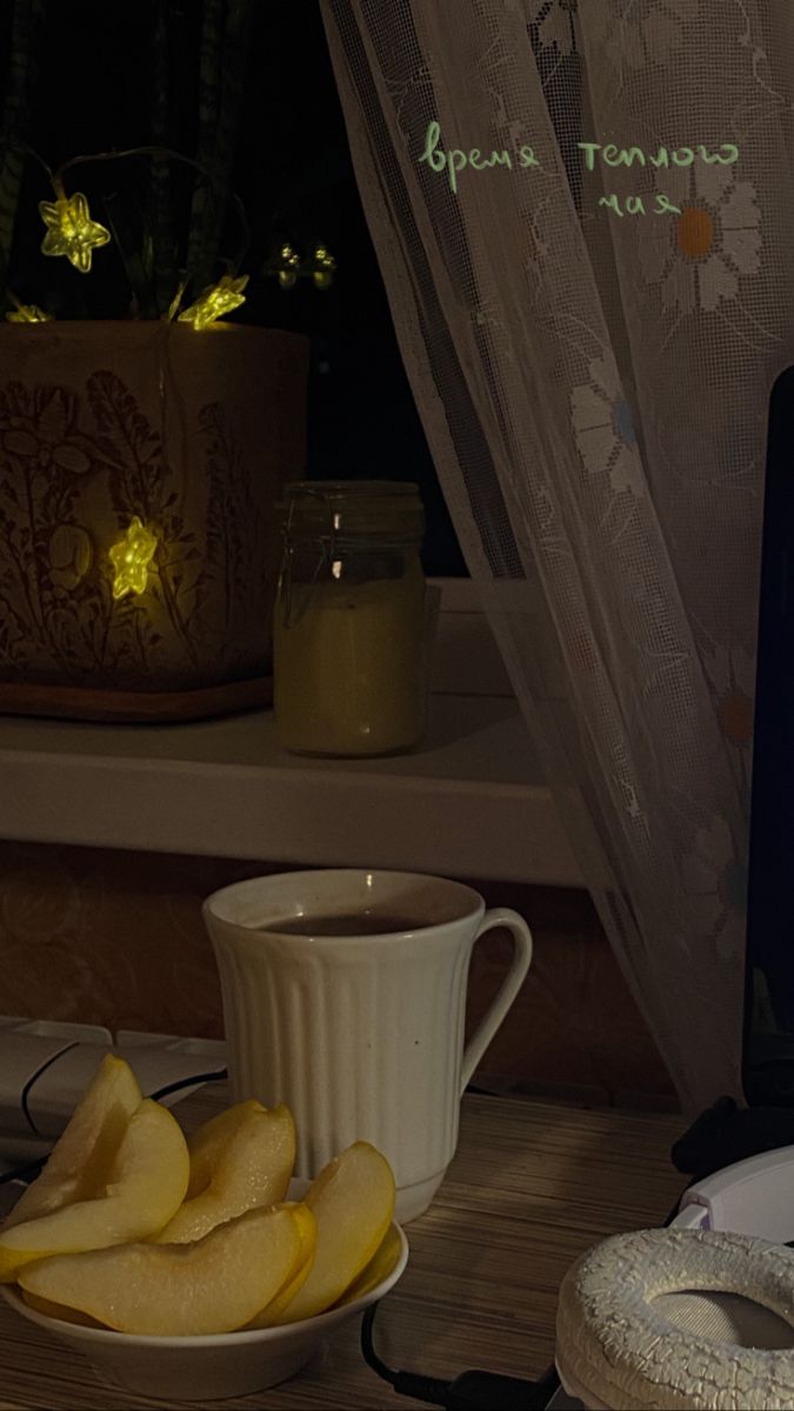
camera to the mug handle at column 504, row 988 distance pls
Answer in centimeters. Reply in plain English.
Looking through the camera, the mug handle at column 504, row 988 is about 83.3 cm away.
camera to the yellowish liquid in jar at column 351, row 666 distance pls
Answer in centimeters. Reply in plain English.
Looking through the camera, the yellowish liquid in jar at column 351, row 666 is about 106.9 cm away.
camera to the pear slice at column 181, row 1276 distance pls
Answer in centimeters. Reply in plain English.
Looking through the camera, the pear slice at column 181, row 1276 is about 68.7 cm away.
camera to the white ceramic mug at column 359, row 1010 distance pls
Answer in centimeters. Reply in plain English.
Looking through the camera, the white ceramic mug at column 359, row 1010 is about 77.5 cm away.
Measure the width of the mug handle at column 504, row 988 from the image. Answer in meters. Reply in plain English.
A grasp on the mug handle at column 504, row 988 requires a jaw opening of about 0.020 m.
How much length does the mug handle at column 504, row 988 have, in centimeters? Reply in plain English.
The overall length of the mug handle at column 504, row 988 works out to 6.1 cm.
